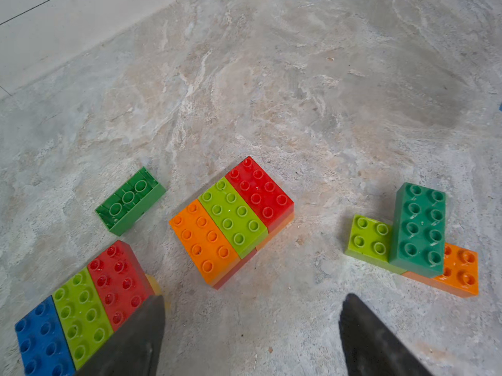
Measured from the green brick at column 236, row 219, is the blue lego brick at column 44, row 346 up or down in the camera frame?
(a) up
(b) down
b
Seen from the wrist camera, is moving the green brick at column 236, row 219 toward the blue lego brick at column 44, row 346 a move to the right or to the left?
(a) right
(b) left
b
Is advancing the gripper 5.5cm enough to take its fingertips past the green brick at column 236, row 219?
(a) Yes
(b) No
b
